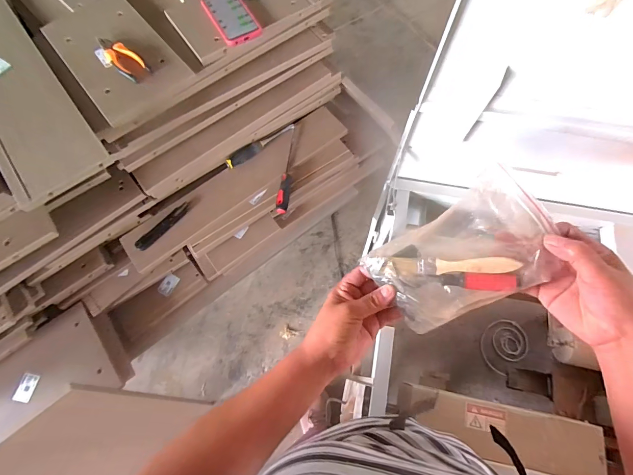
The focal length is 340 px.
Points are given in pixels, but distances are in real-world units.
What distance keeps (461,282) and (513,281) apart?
0.171ft

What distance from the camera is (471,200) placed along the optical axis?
0.384 m

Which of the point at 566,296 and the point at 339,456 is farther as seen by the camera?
the point at 566,296

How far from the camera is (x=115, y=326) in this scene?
920 mm

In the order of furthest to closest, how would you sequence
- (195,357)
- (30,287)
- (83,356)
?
(195,357)
(83,356)
(30,287)

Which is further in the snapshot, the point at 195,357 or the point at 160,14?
the point at 195,357

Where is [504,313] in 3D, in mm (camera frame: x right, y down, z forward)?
(741, 299, 1336)

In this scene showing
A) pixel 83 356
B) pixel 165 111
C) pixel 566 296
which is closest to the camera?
pixel 566 296

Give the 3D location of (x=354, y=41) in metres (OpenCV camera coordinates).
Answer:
(0.226, -1.167, 1.985)

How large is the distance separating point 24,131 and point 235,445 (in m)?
0.690

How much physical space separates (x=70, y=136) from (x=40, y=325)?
54.5 centimetres

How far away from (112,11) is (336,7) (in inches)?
68.70

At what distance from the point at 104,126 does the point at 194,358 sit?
0.983m

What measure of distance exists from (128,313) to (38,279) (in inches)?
8.73

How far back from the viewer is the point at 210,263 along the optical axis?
2.945 ft

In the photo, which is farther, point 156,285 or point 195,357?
point 195,357

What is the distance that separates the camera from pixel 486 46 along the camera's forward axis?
0.376 m

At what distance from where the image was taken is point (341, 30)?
202.0 cm

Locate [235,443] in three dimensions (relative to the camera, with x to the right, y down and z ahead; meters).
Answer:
(-0.084, 0.212, 0.357)

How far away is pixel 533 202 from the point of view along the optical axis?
1.174ft

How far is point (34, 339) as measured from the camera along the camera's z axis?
2.894 ft

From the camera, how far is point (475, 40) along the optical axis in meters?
0.373

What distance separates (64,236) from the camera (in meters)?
0.756
